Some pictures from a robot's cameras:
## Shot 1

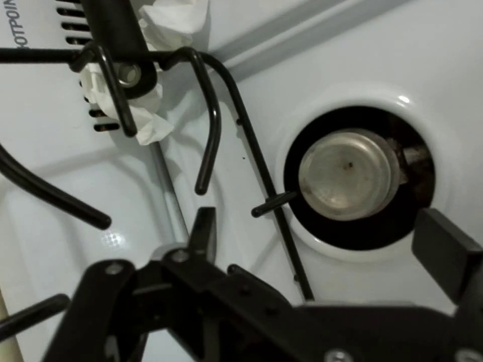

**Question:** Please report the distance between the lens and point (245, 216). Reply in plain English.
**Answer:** Looking through the camera, point (245, 216) is about 294 millimeters away.

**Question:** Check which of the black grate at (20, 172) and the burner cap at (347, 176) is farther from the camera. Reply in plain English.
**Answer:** Of the pair the black grate at (20, 172) and the burner cap at (347, 176), the one farther out is the burner cap.

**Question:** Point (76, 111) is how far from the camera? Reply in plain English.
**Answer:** The distance between the lens and point (76, 111) is 249 millimeters.

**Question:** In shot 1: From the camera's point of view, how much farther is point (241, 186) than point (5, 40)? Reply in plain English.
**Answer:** Relative to the camera, point (241, 186) is deeper than point (5, 40) by 63 millimeters.

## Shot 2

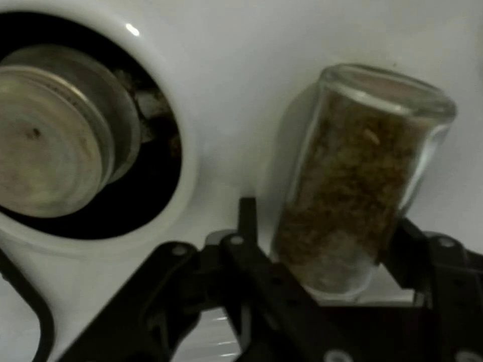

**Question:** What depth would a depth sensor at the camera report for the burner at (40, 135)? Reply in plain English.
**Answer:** The burner at (40, 135) has a depth from the camera of 136 millimeters.

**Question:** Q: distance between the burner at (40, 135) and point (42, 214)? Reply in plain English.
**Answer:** Taking depth into account, the burner at (40, 135) and point (42, 214) are 35 millimeters apart.

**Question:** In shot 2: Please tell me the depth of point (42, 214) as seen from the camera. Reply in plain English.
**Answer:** Point (42, 214) sits 152 millimeters from the camera.

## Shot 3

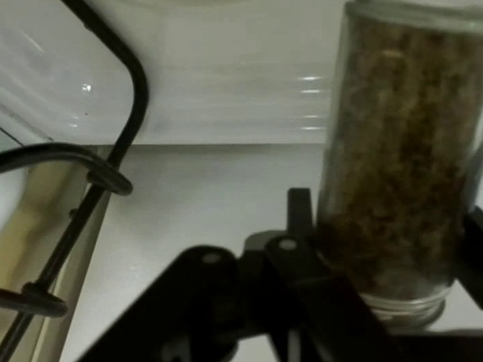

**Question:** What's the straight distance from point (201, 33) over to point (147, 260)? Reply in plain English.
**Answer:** The distance from point (201, 33) to point (147, 260) is 160 millimeters.

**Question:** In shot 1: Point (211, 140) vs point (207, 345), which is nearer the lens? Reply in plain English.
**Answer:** Out of point (211, 140) and point (207, 345), closest to the camera is point (207, 345).

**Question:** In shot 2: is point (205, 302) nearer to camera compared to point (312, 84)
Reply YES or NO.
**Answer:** YES.

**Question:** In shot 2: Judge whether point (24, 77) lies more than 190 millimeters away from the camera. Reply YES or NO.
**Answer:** NO.

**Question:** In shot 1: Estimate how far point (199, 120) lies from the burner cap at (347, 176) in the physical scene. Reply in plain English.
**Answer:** From the burner cap at (347, 176) to point (199, 120) it is 121 millimeters.

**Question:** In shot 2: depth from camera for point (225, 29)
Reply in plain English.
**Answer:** Seen from the camera, point (225, 29) lies at a depth of 129 millimeters.

